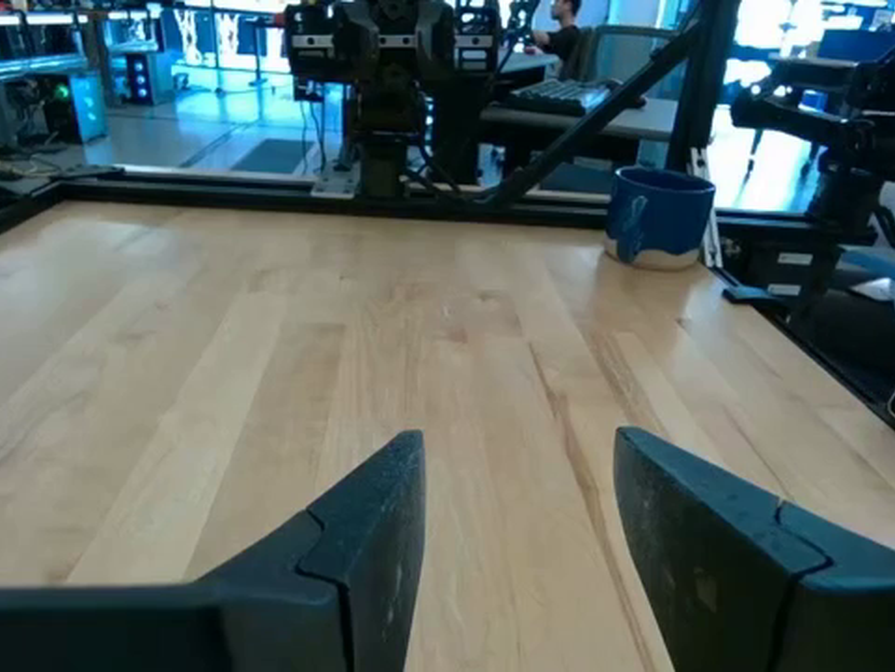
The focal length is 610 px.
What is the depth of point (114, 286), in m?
0.496
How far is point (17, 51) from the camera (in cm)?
355.7
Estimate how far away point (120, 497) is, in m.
0.288
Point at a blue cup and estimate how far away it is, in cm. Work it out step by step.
Pixel: (660, 208)
Opposite edges: (608, 210), (705, 227)
Size in pixels = sqrt((705 - 608)^2 + (227 - 210)^2) = 98 px
Real size: about 9.9 cm
Distance = focal length * real size / size in pixels = 610 * 9.9 / 98 = 61.6 cm
